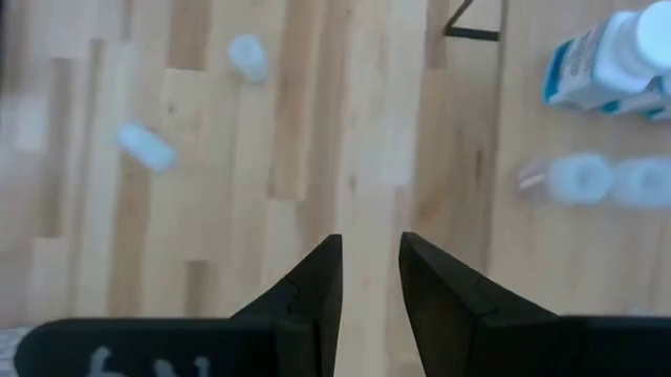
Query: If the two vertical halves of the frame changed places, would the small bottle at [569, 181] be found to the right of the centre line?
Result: no
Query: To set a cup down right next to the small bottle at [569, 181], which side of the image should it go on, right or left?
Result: right
